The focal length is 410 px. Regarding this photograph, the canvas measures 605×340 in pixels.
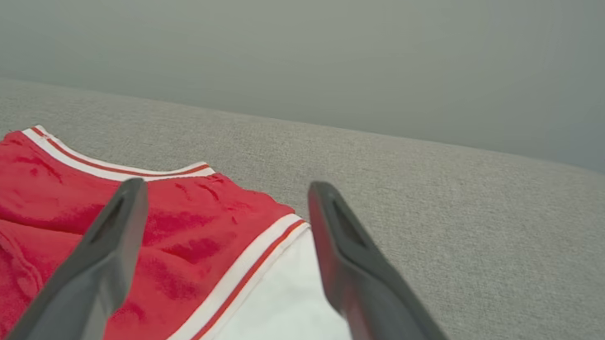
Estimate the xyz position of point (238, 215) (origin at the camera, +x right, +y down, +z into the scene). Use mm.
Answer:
(-42, 31, 269)

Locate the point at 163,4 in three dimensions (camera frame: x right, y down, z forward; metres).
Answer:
(-0.196, -0.237, 0.543)

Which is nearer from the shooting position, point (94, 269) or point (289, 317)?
point (94, 269)

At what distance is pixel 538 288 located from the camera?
29.3 centimetres

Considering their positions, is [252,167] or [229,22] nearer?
[252,167]

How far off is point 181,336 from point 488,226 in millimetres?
239

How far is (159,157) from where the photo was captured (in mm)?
324

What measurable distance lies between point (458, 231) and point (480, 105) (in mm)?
319

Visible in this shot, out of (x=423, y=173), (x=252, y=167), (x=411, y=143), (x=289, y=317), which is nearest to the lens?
(x=289, y=317)

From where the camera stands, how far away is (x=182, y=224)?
0.819 ft

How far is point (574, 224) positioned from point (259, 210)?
24.8 cm

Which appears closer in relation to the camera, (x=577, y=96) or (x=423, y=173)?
(x=423, y=173)

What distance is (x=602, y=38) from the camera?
1.713 ft

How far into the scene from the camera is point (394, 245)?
0.295 metres

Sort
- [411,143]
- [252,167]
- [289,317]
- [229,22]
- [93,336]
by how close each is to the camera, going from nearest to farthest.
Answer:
[93,336] < [289,317] < [252,167] < [411,143] < [229,22]

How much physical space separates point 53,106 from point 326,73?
361 millimetres

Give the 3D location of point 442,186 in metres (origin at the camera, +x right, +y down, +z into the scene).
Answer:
(0.112, 0.013, 0.365)

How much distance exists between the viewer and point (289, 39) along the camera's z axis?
557 mm

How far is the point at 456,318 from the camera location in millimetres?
260

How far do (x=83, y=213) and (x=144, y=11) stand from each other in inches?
16.77

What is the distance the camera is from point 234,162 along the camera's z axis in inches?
13.31

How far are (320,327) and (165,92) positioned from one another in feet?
1.662

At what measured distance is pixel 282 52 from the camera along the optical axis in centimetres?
57.0
